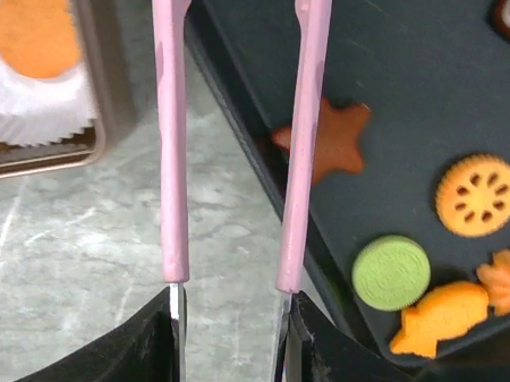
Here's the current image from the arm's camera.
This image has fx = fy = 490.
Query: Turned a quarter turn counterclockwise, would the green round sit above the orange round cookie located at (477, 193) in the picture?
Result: No
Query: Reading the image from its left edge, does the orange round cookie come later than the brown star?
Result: Yes
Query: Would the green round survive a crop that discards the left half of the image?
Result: Yes
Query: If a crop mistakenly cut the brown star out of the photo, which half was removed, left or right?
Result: Right
